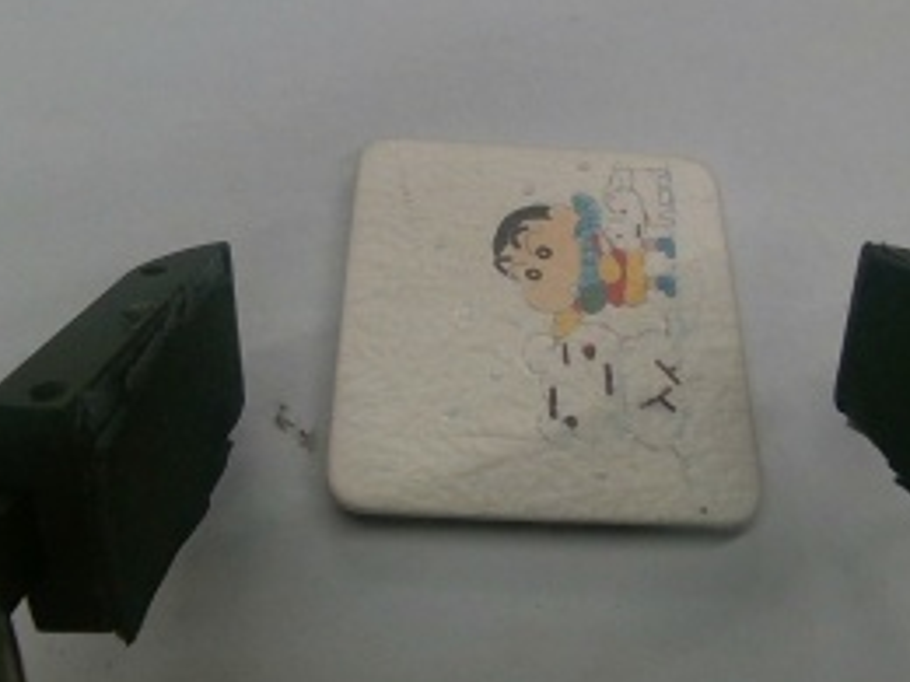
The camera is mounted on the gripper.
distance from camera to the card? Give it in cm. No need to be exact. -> About 10 cm.
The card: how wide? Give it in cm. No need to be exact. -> About 6 cm.
